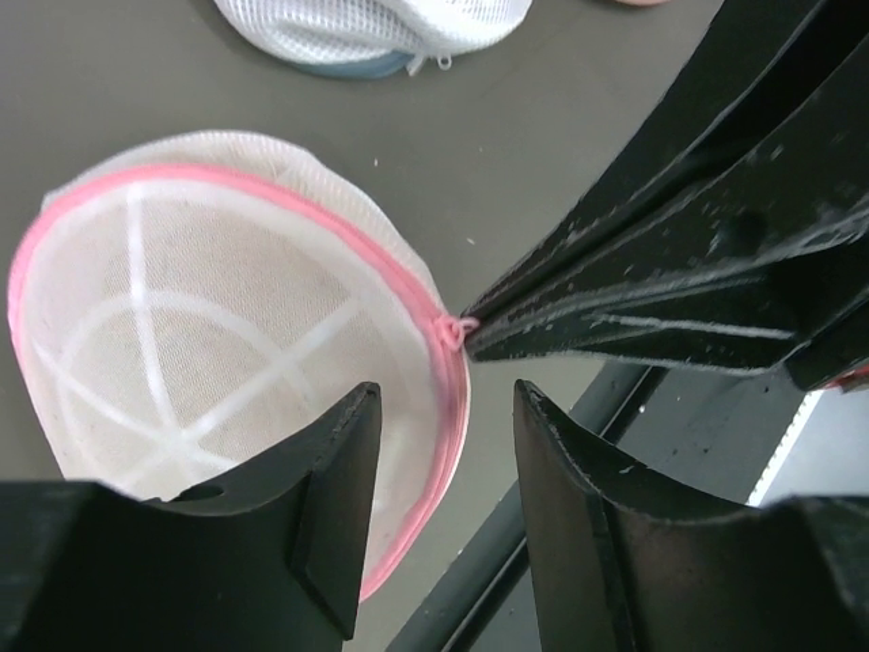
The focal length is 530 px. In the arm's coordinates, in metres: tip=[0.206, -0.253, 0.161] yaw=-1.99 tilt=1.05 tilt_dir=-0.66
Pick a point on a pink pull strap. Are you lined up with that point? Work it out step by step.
Pink pull strap: at (454, 329)
Going straight down, the gripper lands at: (444, 395)
Offset right in the image ≈ -0.001 m
Offset up in the image ≈ 0.018 m
Image right, in the arm's axes = (cos(yaw), sin(yaw)) = (cos(-1.99), sin(-1.99)) = (-0.407, -0.913)
Image up, in the arm's axes = (-sin(yaw), cos(yaw)) = (0.913, -0.407)
Move = offset right × image right + offset up × image up = -0.001 × (-0.407, -0.913) + 0.018 × (0.913, -0.407) = (0.017, -0.006) m
Goal = tip + move = (0.206, -0.253) + (0.017, -0.006) = (0.223, -0.259) m
Length of the move = √(0.017² + (-0.006)²) = 0.018 m
Lined up (within 0.02 m)? 0.018 < 0.02, so yes
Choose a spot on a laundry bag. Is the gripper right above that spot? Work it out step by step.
Laundry bag: at (209, 285)
Going straight down, the gripper lands at: (444, 395)
Offset right in the image ≈ -0.064 m
Offset up in the image ≈ 0.030 m
Image right, in the arm's axes = (cos(yaw), sin(yaw)) = (cos(-1.99), sin(-1.99)) = (-0.407, -0.913)
Image up, in the arm's axes = (-sin(yaw), cos(yaw)) = (0.913, -0.407)
Move = offset right × image right + offset up × image up = -0.064 × (-0.407, -0.913) + 0.030 × (0.913, -0.407) = (0.053, 0.046) m
Goal = tip + move = (0.206, -0.253) + (0.053, 0.046) = (0.259, -0.207) m
Length of the move = √(0.053² + 0.046²) = 0.070 m
Lined up (within 0.02 m)? 0.070 ≥ 0.02, so no
